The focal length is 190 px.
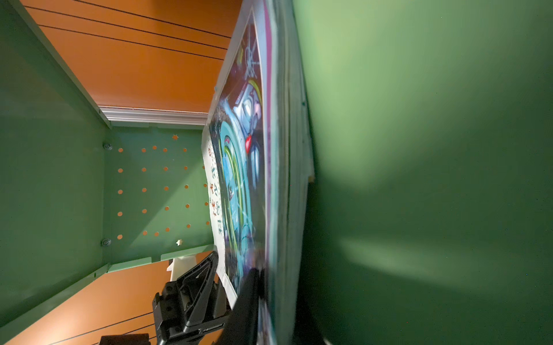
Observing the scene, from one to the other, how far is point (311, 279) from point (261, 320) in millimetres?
25

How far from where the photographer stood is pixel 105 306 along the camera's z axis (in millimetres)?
601

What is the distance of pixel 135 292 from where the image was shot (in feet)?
2.083

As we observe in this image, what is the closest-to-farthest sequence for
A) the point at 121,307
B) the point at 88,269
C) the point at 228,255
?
the point at 228,255, the point at 88,269, the point at 121,307

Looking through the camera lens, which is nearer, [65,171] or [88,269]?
[65,171]

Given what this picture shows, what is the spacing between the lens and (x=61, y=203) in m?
0.185

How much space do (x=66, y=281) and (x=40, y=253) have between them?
4.8cm

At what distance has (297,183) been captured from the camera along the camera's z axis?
72 millimetres

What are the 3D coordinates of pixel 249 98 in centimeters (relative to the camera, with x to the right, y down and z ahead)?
(-1.1, -3.4, 10.1)

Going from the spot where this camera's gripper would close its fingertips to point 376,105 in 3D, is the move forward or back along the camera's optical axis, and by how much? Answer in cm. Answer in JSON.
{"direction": "back", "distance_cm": 4.8}

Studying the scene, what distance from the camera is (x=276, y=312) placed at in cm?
6.8

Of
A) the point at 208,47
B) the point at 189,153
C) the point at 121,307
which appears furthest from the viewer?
the point at 121,307

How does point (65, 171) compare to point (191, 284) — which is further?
point (191, 284)

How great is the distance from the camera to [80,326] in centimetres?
57.4

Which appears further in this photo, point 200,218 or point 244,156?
point 200,218

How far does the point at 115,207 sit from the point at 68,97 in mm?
145

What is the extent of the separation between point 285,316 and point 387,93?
0.072m

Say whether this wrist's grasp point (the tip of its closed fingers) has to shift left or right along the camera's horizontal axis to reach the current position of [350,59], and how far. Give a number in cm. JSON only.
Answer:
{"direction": "right", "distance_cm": 2.0}

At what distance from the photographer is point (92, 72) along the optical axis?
1.565 ft

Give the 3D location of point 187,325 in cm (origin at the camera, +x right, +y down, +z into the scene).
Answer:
(-10.3, 18.2, 24.1)

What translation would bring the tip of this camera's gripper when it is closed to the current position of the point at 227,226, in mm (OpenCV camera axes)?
(-42, 1, 91)

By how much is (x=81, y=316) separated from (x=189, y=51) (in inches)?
30.48

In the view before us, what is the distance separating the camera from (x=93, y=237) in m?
0.242

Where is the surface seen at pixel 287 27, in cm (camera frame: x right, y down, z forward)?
(0.6, -4.4, 6.5)

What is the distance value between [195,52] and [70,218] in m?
0.397

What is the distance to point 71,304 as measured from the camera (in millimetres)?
569

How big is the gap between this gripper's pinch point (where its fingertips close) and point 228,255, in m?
0.108
